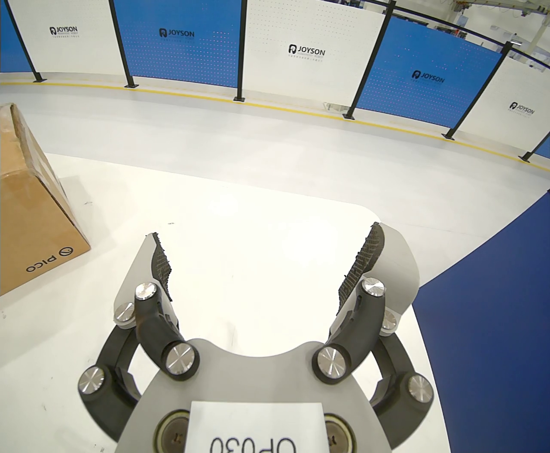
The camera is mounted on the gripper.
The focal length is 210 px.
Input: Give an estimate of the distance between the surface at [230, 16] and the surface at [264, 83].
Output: 71 cm
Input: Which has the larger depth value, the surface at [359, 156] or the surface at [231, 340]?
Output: That's the surface at [359, 156].
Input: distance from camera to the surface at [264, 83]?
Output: Its depth is about 240 cm.
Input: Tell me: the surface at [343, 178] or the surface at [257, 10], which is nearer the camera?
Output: The surface at [343, 178], it seems.
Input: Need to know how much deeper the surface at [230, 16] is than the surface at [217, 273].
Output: 165 cm, approximately.
